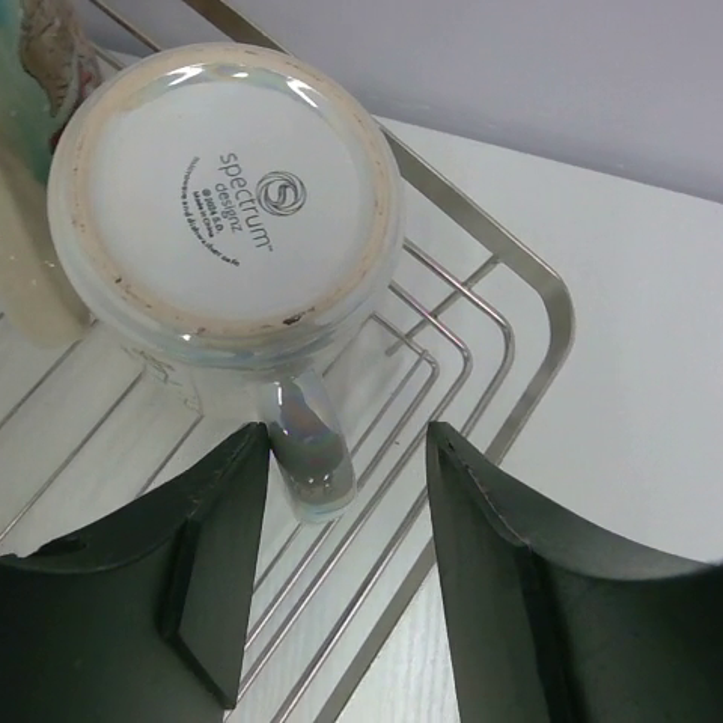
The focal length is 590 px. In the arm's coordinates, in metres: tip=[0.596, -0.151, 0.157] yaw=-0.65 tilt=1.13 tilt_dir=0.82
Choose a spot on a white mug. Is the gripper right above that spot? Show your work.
White mug: at (222, 189)
Going straight down, the gripper lands at: (345, 438)
Error right in the picture ≈ -0.034 m
Error up in the picture ≈ 0.053 m
Picture right, in the arm's axes = (cos(yaw), sin(yaw)) = (cos(-0.65), sin(-0.65)) = (0.796, -0.605)
Picture up, in the arm's axes = (-sin(yaw), cos(yaw)) = (0.605, 0.796)
Move = error right × picture right + error up × picture up = -0.034 × (0.796, -0.605) + 0.053 × (0.605, 0.796) = (0.005, 0.063) m
Goal = tip + move = (0.596, -0.151) + (0.005, 0.063) = (0.601, -0.088) m
Length of the move = √(0.005² + 0.063²) = 0.063 m
Lined up (within 0.02 m)? 0.063 ≥ 0.02, so no
